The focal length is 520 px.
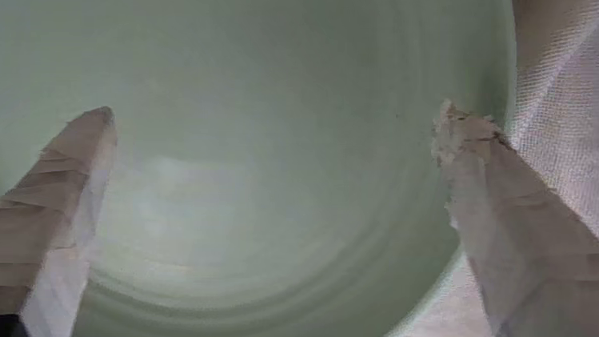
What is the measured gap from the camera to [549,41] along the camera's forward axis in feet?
0.436

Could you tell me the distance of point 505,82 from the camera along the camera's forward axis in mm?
128

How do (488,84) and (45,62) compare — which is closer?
(488,84)

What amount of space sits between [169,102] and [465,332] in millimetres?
119

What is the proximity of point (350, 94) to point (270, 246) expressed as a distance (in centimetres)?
5.6

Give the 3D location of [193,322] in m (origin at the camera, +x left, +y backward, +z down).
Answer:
(0.037, -0.175, 0.053)

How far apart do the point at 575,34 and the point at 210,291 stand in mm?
131

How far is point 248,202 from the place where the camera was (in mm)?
175

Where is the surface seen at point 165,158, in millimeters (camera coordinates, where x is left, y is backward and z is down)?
(47, -177, -3)

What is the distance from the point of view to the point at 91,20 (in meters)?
0.172

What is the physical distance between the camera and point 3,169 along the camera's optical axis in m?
0.186

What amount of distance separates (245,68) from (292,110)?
0.021m

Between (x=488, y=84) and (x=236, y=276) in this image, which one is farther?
(x=236, y=276)

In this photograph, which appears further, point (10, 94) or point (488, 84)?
point (10, 94)

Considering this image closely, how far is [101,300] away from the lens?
0.176 m

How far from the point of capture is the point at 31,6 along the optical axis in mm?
172

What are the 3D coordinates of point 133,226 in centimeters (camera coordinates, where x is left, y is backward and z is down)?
(6.0, -18.0, 2.1)

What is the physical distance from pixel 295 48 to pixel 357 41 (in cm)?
1.9

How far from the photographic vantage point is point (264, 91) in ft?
0.547

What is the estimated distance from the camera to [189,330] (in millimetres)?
175

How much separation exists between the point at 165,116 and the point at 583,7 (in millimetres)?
123
